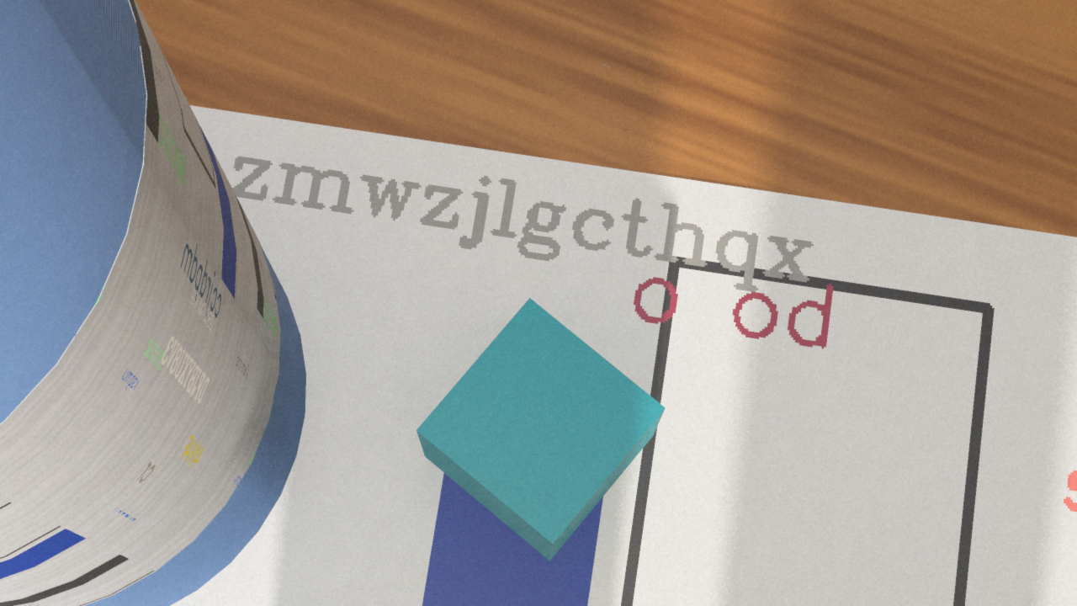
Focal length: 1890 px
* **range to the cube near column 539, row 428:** 31.8 centimeters.
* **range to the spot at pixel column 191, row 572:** 32.4 centimeters.
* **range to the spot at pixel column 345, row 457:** 34.7 centimeters.
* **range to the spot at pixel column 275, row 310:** 30.8 centimeters.
